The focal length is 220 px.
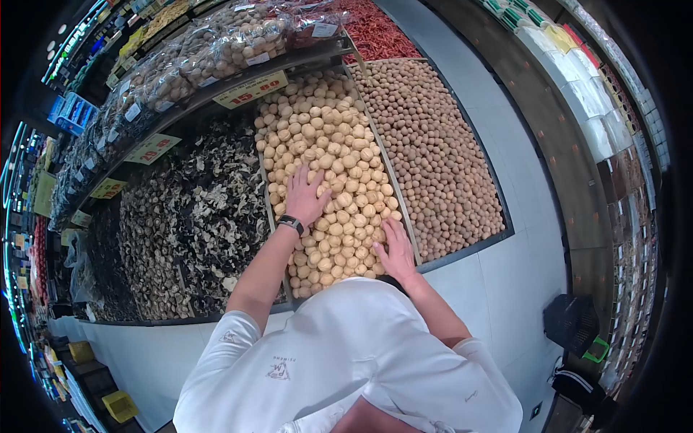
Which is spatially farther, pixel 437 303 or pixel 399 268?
pixel 399 268

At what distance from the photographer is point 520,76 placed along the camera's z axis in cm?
123.0

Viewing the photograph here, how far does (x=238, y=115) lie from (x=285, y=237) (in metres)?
0.576

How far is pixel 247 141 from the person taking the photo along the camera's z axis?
697 millimetres

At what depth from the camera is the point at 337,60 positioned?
671 mm

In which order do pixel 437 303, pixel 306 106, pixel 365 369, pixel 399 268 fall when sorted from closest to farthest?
pixel 365 369, pixel 437 303, pixel 399 268, pixel 306 106

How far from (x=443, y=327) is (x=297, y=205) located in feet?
1.511

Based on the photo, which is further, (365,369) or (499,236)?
(499,236)

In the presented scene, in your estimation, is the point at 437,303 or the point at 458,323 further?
the point at 437,303

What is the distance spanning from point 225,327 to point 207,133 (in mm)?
678

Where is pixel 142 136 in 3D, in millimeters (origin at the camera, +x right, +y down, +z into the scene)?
(-649, -285, 479)

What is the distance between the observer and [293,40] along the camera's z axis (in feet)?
1.270

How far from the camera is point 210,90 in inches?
18.22

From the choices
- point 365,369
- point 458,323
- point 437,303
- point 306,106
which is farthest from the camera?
point 306,106

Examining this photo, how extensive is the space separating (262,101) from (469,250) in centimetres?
89.4

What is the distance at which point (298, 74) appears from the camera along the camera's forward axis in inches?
27.02

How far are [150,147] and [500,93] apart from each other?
266.8 cm

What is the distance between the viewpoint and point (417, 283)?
1.650 feet

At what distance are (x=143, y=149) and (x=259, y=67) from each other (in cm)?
50.3

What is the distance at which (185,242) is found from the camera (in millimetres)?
608

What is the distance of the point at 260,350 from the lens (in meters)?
0.250

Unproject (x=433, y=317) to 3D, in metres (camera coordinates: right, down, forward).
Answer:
(0.221, 0.219, 0.442)

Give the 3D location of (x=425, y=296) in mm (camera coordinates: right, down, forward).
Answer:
(209, 178, 475)
